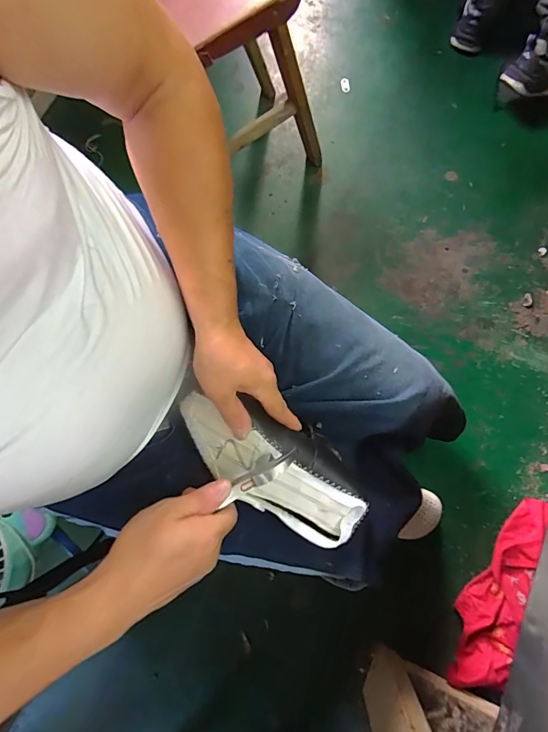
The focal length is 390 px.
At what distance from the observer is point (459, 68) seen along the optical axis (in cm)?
110.7

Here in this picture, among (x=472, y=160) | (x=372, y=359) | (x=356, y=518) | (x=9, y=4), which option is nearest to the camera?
(x=9, y=4)

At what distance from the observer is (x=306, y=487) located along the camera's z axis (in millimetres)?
406

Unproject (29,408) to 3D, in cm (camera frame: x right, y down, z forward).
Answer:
(-16.1, 2.6, 26.8)

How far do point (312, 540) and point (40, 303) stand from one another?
0.328 m

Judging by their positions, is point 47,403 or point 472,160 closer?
point 47,403

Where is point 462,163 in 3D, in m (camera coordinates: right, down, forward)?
(0.556, -0.596, 1.059)

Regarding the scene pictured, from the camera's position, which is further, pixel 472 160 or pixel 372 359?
pixel 472 160

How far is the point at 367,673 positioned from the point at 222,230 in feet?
3.092

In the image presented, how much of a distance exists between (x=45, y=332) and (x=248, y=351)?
0.569 ft

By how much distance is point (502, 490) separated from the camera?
909mm

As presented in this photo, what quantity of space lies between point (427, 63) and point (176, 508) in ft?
4.807

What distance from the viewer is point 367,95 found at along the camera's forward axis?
1.123 m

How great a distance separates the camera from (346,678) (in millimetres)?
857

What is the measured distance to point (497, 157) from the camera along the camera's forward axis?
105.4 centimetres

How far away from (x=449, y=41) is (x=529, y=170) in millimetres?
496

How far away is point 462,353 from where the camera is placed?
3.162ft

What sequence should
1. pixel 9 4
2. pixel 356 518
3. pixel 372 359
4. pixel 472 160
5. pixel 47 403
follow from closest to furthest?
1. pixel 9 4
2. pixel 47 403
3. pixel 356 518
4. pixel 372 359
5. pixel 472 160

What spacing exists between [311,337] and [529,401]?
788 millimetres

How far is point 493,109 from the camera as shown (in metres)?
1.076

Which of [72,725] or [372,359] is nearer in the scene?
[372,359]

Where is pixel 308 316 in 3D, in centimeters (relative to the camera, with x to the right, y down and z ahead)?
(4.1, -5.9, 43.4)

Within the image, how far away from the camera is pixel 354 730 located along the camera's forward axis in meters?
0.835
